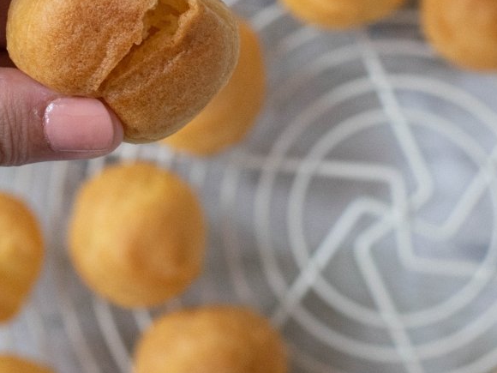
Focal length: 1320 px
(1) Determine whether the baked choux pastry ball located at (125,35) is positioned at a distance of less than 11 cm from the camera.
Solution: no
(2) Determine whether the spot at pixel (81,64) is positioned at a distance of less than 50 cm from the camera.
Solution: yes
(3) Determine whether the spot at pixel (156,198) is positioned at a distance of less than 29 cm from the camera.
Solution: no
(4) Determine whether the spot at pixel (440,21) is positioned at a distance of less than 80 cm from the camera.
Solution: yes
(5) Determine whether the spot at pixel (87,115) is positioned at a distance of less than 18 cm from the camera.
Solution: no
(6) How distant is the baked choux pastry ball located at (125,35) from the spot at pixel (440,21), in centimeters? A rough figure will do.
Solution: about 16 cm
